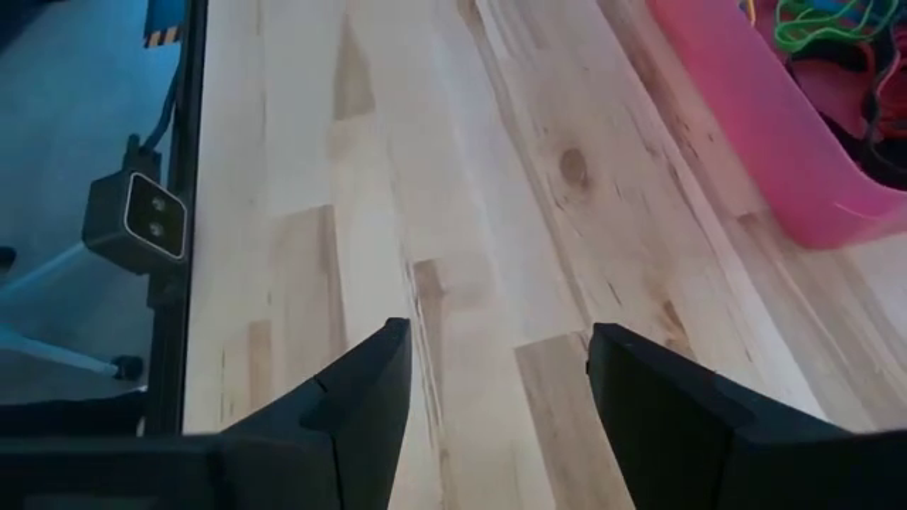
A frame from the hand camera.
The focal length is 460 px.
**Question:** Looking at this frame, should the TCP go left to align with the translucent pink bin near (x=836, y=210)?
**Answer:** no

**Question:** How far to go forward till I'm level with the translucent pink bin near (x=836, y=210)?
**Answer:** 10.7 centimetres

